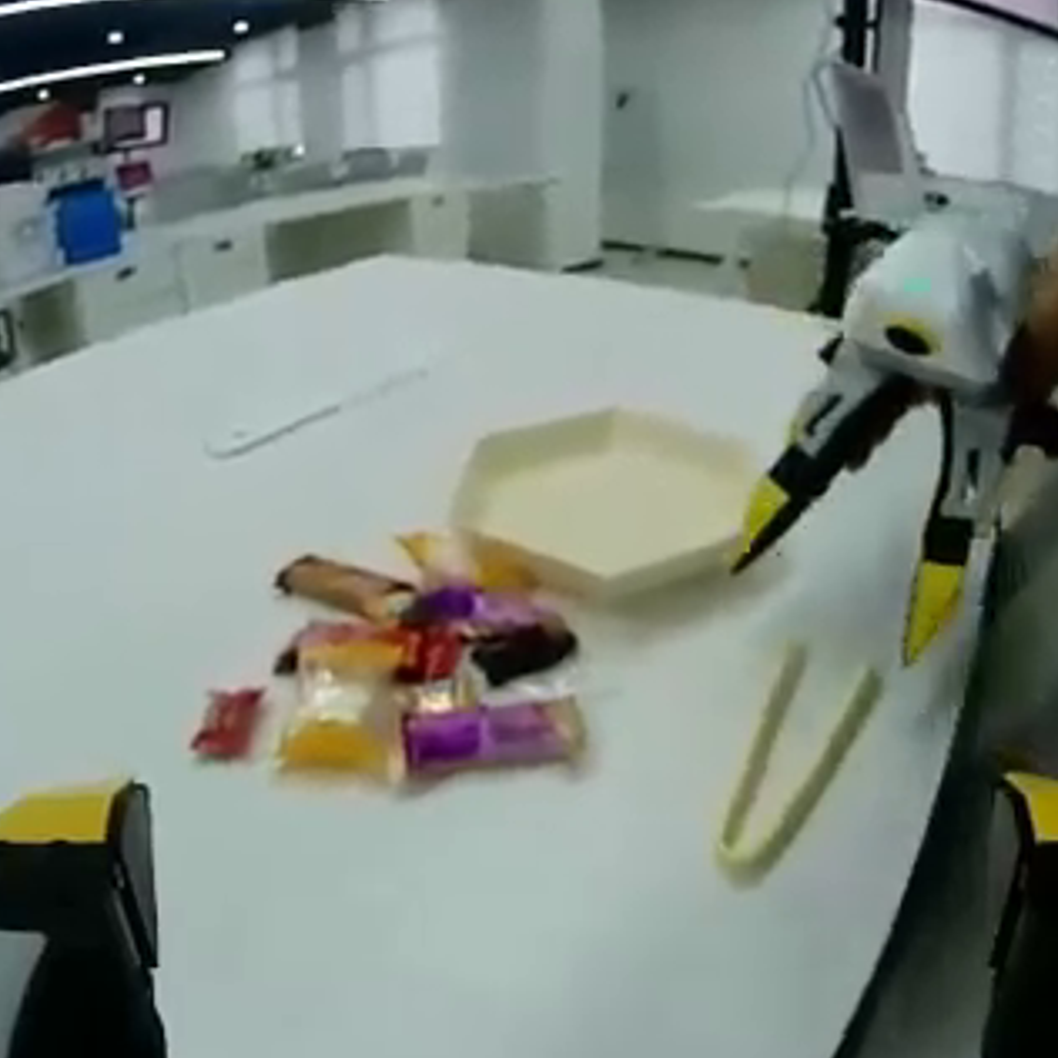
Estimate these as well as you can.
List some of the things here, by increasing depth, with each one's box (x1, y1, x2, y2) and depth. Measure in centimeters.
yellow tongs: [716, 643, 881, 881]; 24.5 cm
purple candy packet: [405, 700, 583, 777]; 29.0 cm
small red candy: [191, 686, 264, 760]; 29.2 cm
small red candy: [395, 626, 465, 686]; 34.4 cm
purple candy packet: [405, 583, 559, 636]; 35.6 cm
beige hexagonal tray: [452, 408, 760, 599]; 48.5 cm
blue box: [54, 184, 124, 264]; 197.2 cm
monitor: [100, 100, 167, 151]; 407.0 cm

